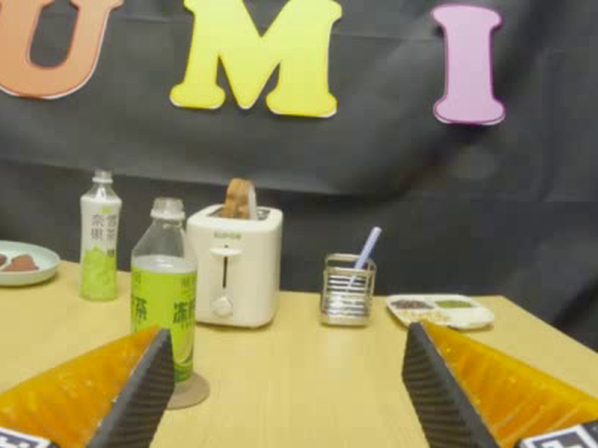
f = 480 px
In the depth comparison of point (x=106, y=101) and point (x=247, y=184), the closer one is point (x=247, y=184).
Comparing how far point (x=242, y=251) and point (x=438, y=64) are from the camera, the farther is point (x=438, y=64).
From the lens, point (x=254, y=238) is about 64 cm away.
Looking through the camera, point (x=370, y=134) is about 89 cm away.
